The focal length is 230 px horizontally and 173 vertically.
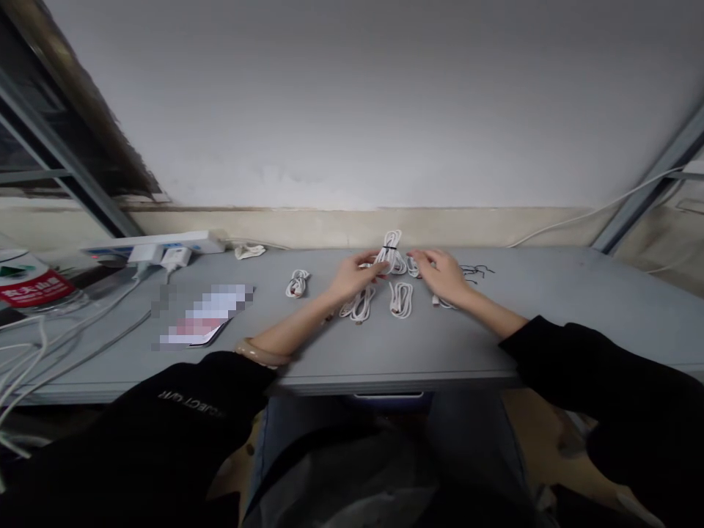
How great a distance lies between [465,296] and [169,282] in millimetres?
526

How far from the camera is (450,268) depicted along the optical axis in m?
0.305

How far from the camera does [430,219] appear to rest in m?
0.533

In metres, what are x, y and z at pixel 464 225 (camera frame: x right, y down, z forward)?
(0.279, -0.125, 0.538)

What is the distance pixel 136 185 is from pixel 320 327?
1.818 ft

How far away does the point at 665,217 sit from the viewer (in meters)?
0.460

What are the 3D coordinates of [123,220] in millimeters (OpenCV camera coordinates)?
(-484, -123, 563)

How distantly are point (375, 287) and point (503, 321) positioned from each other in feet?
0.687

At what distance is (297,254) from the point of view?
0.577 m

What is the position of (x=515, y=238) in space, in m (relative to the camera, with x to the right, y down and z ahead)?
(0.425, -0.087, 0.549)

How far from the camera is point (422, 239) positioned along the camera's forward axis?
1.893 ft

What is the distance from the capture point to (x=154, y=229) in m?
0.582

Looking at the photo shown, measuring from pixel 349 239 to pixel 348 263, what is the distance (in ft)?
0.803

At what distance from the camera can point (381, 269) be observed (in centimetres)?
36.0

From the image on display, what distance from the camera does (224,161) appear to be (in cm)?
49.3

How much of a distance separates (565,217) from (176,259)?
88.1cm

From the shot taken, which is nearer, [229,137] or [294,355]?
[294,355]

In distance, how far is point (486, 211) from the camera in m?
0.514

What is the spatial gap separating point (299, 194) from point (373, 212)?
0.550 feet
